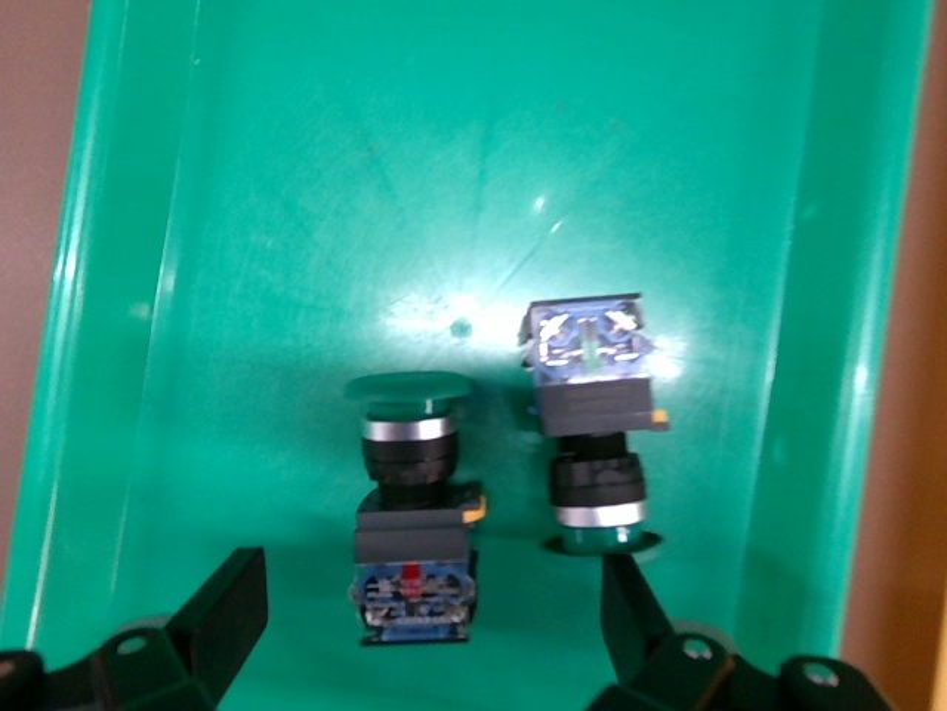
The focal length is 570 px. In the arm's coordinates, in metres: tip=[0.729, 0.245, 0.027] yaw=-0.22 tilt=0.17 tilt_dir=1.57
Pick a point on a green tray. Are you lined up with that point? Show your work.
Green tray: at (323, 193)
Where the gripper would land: (439, 566)
Gap right in the image ≈ -0.042 m
Gap up in the image ≈ 0.118 m
Image right, in the arm's axes = (cos(yaw), sin(yaw)) = (cos(-0.22), sin(-0.22)) = (0.976, -0.218)
Image up, in the arm's axes = (-sin(yaw), cos(yaw)) = (0.218, 0.976)
Move = gap right * image right + gap up * image up = -0.042 * (0.976, -0.218) + 0.118 * (0.218, 0.976) = (-0.015, 0.124) m
New position = tip + move = (0.729, 0.245) + (-0.015, 0.124) = (0.714, 0.369) m
Distance to move = sqrt((-0.015)^2 + 0.124^2) = 0.125 m
Lined up (within 0.02 m)? 0.125 >= 0.02, so no
